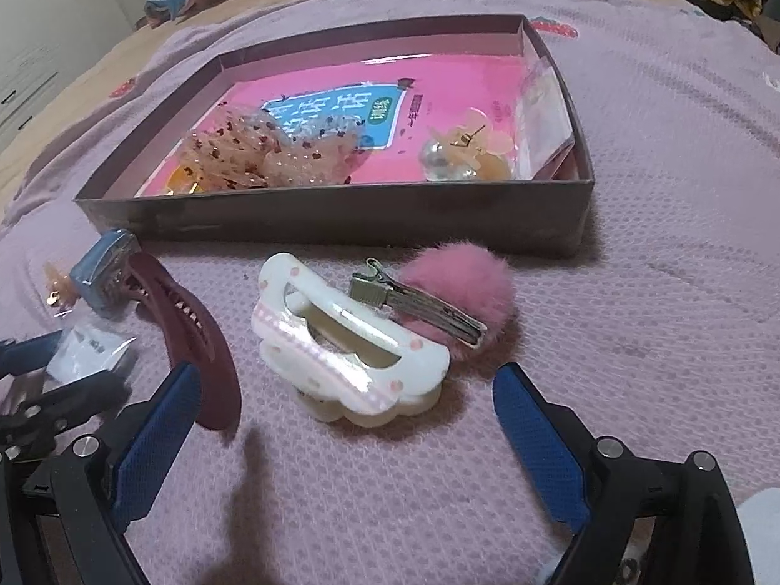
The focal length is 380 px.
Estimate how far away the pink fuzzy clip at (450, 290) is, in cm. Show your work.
Physical span ~ 3.8 cm
Edge pixels: (408, 262), (504, 327)
Span in the image = sqrt((504 - 408)**2 + (327 - 262)**2) = 116 px
Distance from the camera = focal length * physical span / span in the image = 380 * 3.8 / 116 = 12.4 cm
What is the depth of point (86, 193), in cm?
22.8
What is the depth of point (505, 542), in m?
0.084
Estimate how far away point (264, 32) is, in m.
0.449
